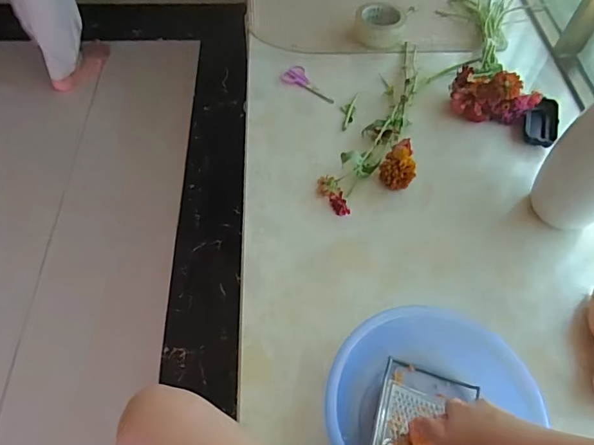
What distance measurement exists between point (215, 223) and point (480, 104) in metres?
0.72

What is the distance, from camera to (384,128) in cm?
75.4

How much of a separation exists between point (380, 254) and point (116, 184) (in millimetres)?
1012

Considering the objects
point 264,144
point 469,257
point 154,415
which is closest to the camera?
point 154,415

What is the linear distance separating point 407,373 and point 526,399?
0.436 ft

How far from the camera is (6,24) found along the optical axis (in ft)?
5.04

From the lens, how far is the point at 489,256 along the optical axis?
0.67 m

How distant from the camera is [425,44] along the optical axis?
951 mm

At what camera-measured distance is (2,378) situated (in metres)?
1.05

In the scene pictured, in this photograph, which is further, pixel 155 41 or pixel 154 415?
pixel 155 41

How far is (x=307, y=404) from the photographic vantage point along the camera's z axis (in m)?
0.54

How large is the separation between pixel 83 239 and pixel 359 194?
87.9cm

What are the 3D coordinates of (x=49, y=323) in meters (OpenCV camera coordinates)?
(-0.632, 0.258, 1.157)

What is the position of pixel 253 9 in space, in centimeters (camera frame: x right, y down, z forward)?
(-9.2, -44.9, 96.3)

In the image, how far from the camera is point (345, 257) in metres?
0.67

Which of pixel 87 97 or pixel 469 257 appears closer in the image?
pixel 469 257

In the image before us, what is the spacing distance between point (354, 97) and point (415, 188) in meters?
0.21

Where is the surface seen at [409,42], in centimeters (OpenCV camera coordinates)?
(22.5, -36.0, 91.9)

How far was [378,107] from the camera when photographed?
2.672ft

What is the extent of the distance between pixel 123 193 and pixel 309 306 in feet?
3.22

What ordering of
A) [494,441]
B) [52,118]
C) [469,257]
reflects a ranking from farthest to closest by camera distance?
1. [52,118]
2. [469,257]
3. [494,441]

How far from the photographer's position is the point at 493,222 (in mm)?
702

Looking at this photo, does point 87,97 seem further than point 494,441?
Yes
